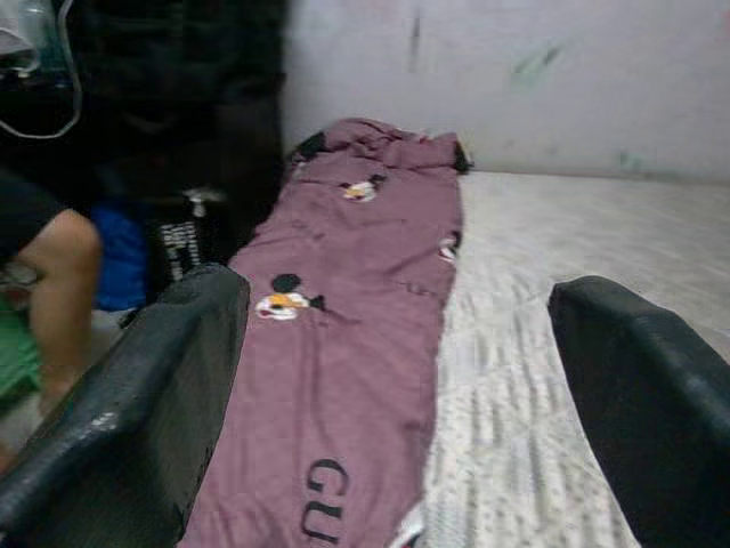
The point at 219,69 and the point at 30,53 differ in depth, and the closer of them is the point at 219,69.
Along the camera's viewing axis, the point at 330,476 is 44.7 cm out.
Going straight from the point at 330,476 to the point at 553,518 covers 21.2 cm.
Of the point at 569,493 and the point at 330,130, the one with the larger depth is the point at 330,130.
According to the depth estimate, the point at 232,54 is 91.5 cm from the camera.
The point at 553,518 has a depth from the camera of 42.8 cm.
